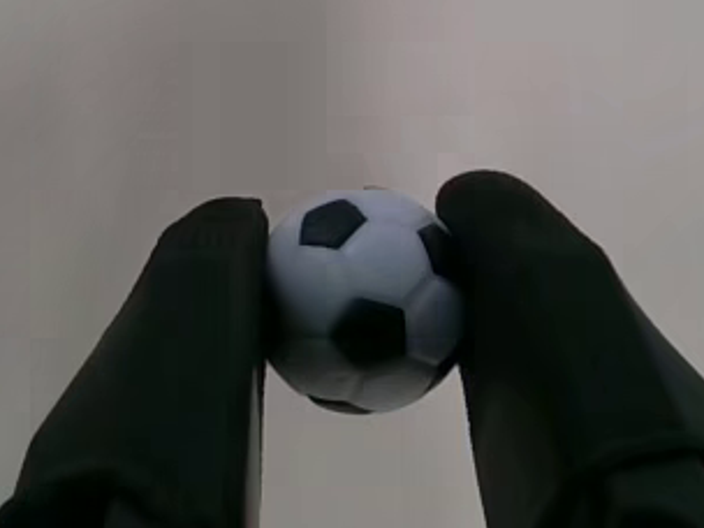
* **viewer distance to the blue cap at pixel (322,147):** Blue cap not found
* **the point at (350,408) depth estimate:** 89 mm
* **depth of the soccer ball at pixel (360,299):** 82 mm
